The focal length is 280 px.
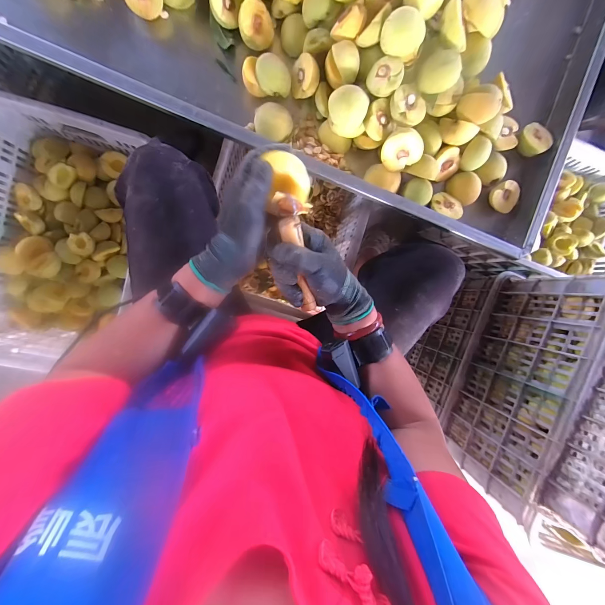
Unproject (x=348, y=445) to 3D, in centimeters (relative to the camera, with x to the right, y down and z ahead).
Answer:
(3.7, 11.5, 22.3)

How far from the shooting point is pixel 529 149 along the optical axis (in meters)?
0.54

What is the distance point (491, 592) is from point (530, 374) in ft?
1.65

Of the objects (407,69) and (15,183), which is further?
(15,183)

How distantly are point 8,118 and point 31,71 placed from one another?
0.698 feet

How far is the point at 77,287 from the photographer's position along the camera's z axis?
70.4 cm

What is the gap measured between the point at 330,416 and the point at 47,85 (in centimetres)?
105.2

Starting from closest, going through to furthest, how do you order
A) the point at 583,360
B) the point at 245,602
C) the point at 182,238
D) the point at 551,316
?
the point at 245,602, the point at 182,238, the point at 583,360, the point at 551,316

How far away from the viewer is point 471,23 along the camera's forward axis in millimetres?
426

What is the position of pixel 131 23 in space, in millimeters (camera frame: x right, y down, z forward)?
(-283, -462, 458)

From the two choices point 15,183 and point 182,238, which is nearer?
point 182,238

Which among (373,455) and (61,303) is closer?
(373,455)

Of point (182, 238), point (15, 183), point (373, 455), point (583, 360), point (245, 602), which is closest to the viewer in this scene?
point (245, 602)

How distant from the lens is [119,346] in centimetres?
29.6

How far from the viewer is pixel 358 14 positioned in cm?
41.0

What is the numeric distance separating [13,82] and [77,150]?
23.5 centimetres

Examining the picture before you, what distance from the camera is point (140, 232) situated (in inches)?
15.71

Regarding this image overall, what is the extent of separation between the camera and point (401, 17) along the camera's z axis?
39.9 centimetres

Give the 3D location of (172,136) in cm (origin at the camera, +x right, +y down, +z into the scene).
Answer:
(-36.3, -46.4, 77.1)

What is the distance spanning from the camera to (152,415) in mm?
215

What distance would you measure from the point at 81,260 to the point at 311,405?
0.71 meters

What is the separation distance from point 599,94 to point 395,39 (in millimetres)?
682

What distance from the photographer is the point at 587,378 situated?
17.97 inches
